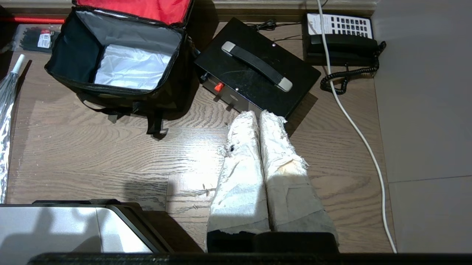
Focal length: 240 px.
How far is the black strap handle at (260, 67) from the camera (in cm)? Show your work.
True size ~ 20.0 cm
Edge pixels: (224, 43), (291, 87)
Size in the image = sqrt((291 - 224)**2 + (87 - 43)**2) = 80 px
Depth = focal length * true size / size in the image = 240 * 20.0 / 80 = 60.0 cm
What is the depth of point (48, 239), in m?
0.450
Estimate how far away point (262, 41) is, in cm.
60.6
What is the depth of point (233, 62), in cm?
59.1
